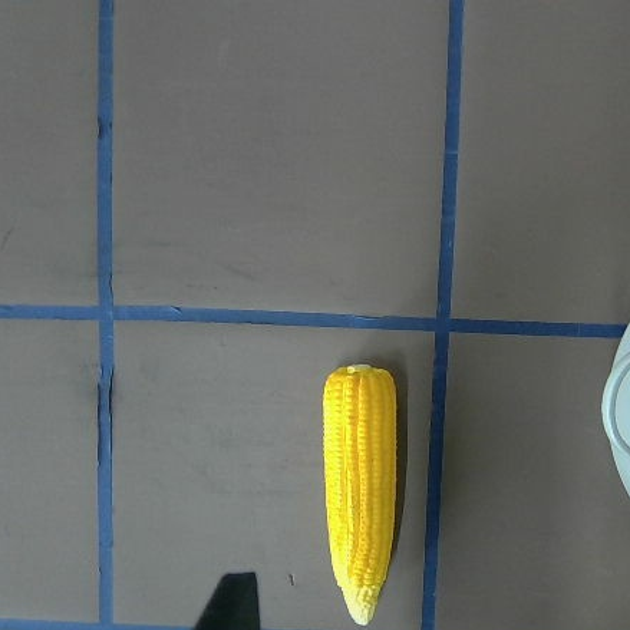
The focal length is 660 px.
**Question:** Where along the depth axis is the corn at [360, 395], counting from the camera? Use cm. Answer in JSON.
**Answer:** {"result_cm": 43.4}

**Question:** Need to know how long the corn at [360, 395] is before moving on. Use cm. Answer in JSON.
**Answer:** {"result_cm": 18.4}

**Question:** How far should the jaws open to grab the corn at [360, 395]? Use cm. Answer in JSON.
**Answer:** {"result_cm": 4.6}

